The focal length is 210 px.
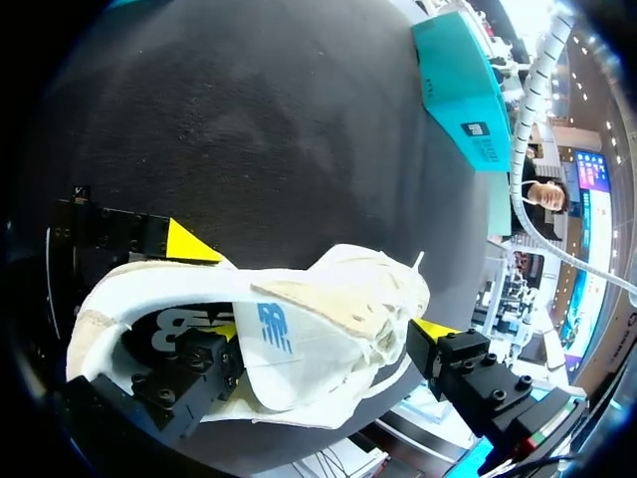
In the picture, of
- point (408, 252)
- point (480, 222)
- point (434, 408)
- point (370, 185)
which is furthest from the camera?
point (434, 408)

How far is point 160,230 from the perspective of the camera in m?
0.076

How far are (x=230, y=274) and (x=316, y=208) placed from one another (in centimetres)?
12.0

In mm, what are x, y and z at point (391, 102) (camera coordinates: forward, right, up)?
(233, 81, 198)

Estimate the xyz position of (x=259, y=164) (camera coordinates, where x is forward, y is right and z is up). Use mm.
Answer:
(148, -57, 62)

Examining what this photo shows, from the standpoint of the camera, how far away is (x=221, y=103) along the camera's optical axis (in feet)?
0.385

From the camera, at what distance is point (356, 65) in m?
0.189

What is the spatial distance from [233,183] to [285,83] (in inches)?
4.17

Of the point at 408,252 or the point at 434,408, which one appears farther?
the point at 434,408

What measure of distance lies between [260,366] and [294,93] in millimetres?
207

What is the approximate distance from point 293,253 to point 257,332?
10.0 centimetres

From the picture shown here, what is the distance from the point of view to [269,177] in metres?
0.155

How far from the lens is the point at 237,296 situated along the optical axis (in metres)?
0.075

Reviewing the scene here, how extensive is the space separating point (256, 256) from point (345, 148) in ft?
0.445

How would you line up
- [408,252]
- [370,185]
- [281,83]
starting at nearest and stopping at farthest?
[281,83] → [370,185] → [408,252]

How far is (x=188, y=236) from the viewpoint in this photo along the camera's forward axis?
9.1 centimetres

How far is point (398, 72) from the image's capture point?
239 mm

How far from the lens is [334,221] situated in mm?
202

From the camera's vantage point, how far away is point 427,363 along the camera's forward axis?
3.13 inches

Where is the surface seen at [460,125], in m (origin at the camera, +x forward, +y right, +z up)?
(0.308, 0.251, 0.234)

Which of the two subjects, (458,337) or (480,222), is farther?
(480,222)

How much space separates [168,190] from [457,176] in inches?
19.94
